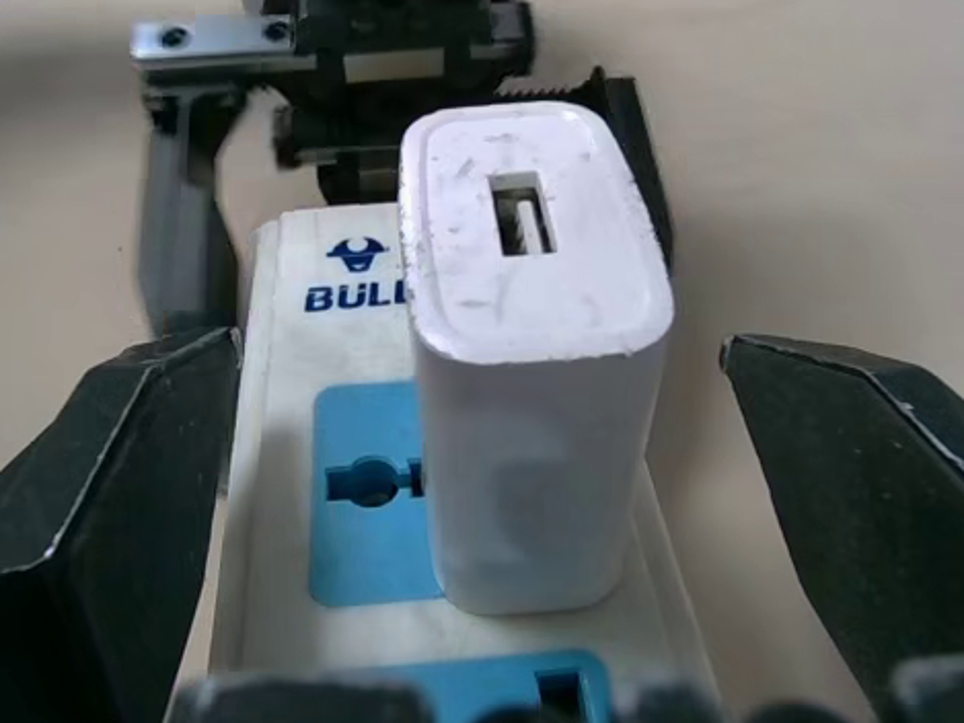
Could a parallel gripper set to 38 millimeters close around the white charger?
yep
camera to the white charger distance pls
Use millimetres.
I'd estimate 73 millimeters.
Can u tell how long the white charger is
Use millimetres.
Looks like 58 millimeters.
